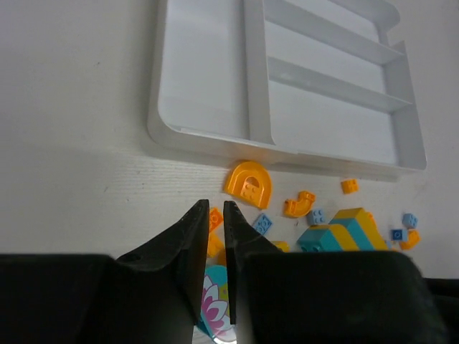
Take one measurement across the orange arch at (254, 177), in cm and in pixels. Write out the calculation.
Actual size ~ 4.2 cm
Opposite edges: (243, 200), (261, 164)
Size in pixels = sqrt((261 - 243)**2 + (200 - 164)**2) = 40 px
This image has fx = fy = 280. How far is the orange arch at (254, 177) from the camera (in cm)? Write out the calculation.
Depth = focal length * actual size / size in pixels = 280 * 4.2 / 40 = 29.4 cm
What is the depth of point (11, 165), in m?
0.20
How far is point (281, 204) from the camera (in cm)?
29.8
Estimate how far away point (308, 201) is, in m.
0.31
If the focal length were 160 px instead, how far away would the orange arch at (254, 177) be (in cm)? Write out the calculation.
Depth = focal length * actual size / size in pixels = 160 * 4.2 / 40 = 16.8 cm
